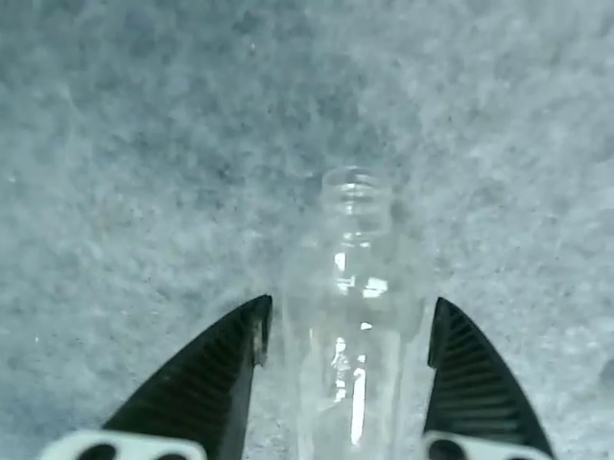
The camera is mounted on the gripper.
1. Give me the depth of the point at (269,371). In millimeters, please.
169
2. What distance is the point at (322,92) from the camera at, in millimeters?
118
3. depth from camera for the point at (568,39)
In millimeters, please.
107
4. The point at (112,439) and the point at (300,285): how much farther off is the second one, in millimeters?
68
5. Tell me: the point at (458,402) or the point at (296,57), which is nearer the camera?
point at (458,402)
